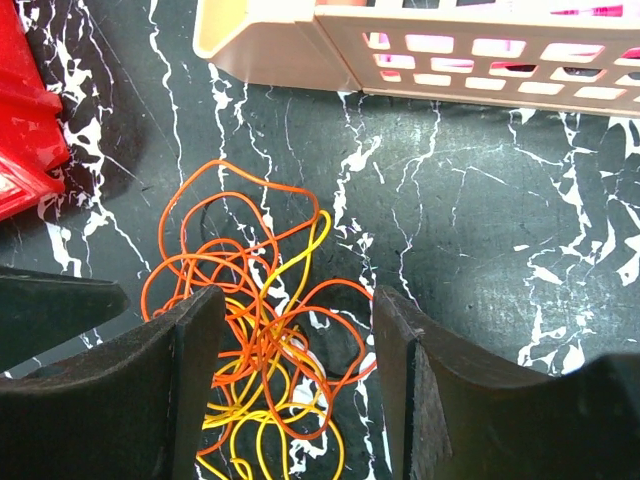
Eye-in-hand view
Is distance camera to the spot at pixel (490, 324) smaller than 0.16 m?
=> Nope
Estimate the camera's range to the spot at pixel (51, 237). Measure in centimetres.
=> 27.0 cm
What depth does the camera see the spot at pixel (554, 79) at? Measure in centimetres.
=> 15.4 cm
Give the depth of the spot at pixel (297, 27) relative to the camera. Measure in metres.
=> 0.132 m
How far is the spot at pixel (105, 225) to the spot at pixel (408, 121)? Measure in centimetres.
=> 18.5 cm
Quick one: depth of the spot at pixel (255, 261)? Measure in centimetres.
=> 23.3 cm
